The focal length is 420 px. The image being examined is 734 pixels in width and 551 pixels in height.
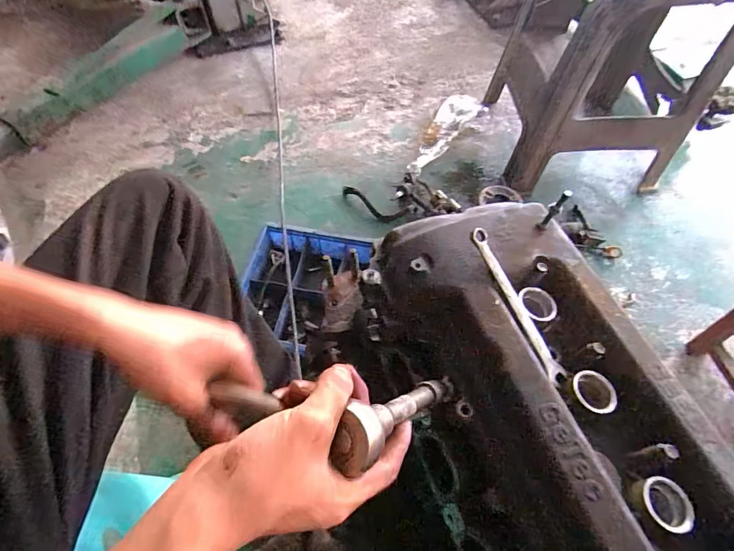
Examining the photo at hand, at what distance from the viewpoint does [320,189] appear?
1309mm

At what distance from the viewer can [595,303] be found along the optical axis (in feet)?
1.292

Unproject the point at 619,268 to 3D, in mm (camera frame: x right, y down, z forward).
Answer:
(687, -19, 1151)

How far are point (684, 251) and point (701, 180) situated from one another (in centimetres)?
34.7

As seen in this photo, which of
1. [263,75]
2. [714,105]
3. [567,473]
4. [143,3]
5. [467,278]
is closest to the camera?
[567,473]

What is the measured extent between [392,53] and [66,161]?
4.124 feet

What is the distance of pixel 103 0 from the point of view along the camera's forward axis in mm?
1881

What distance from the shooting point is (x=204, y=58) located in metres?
1.606

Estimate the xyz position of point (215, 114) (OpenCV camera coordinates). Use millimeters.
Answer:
(-533, -565, 1485)

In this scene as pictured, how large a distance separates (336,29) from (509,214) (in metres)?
1.748

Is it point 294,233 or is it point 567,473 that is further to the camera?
point 294,233

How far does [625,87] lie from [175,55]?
164.5cm

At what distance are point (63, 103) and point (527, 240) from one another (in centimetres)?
164.2

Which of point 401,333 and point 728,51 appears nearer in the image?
point 401,333

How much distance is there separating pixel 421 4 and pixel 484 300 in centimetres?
203.4

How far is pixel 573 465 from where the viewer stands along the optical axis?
0.310 metres

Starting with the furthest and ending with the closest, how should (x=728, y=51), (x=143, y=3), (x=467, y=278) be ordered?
1. (x=143, y=3)
2. (x=728, y=51)
3. (x=467, y=278)

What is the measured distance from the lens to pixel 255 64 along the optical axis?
1630mm

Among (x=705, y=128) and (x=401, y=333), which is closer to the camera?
(x=401, y=333)

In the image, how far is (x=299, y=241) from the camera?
3.708 feet

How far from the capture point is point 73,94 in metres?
1.448

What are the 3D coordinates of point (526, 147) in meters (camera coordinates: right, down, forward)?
(0.498, -0.398, 1.318)

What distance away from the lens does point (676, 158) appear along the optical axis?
1369mm
